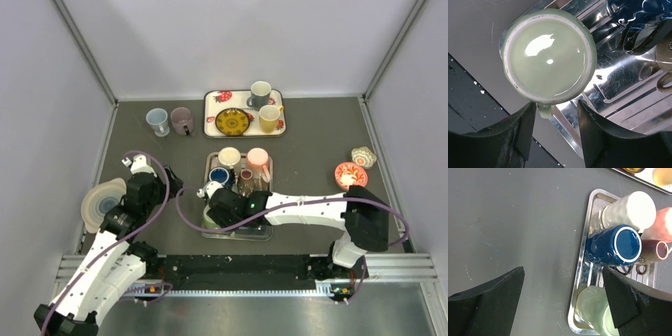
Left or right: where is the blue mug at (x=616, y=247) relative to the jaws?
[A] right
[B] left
A

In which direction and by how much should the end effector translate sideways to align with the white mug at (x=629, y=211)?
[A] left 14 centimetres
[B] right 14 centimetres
B

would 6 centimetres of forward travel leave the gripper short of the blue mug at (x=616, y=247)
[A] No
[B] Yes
B

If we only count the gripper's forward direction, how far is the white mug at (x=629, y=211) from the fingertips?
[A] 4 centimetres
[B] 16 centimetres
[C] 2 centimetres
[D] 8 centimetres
B

